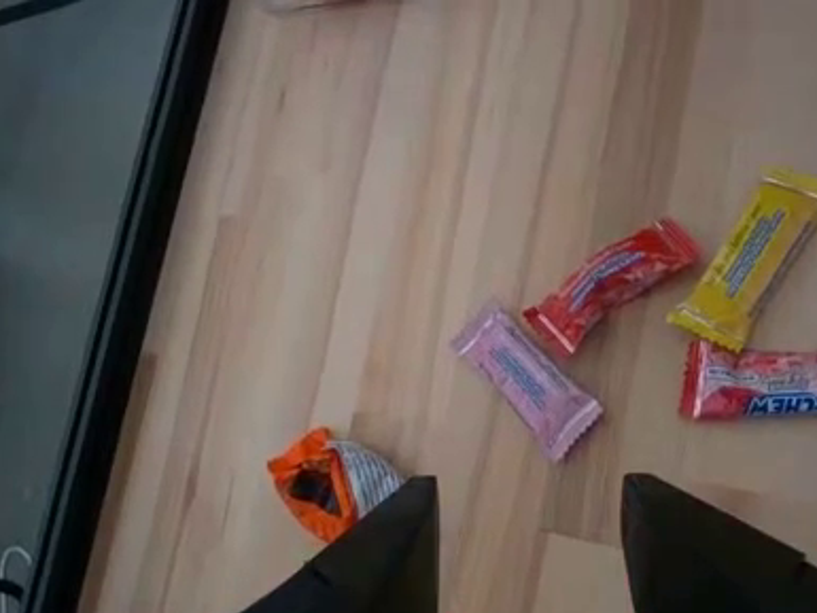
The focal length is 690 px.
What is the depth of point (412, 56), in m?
0.318
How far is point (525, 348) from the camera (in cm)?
24.9
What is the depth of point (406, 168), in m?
0.306
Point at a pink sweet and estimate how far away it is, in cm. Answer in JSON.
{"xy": [523, 380], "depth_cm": 24.9}
